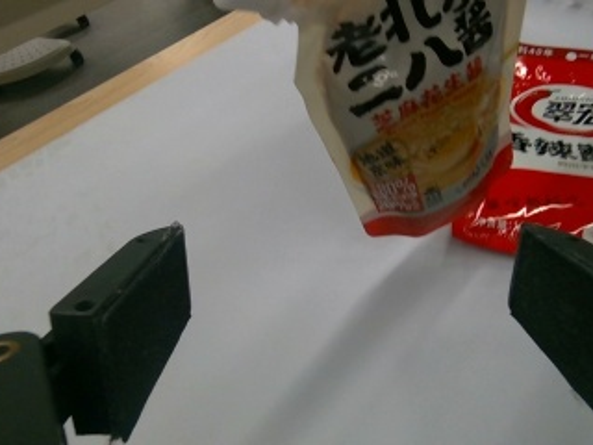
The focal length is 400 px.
The spot at (76, 297) from the spot at (490, 165), distance (inches)?
6.8 inches
Distance from the spot at (391, 310) to the spot at (162, 184) (inches)?
8.1 inches
Please tell me whether the spot at (76, 297) or the spot at (458, 254) is farther from the camera.
the spot at (458, 254)
Depth check: which is nearer the camera, the spot at (162, 184) or the spot at (391, 310)?
the spot at (391, 310)
Quick one: depth of the spot at (490, 165) (inches)?
7.1 inches
what depth is the spot at (391, 338) at
Give it in inches.
8.9 inches
Please report the distance between the lens and the spot at (32, 114). Give it in inches.
59.5 inches
The spot at (391, 338) from the spot at (458, 254), distance (inches)?
2.8 inches
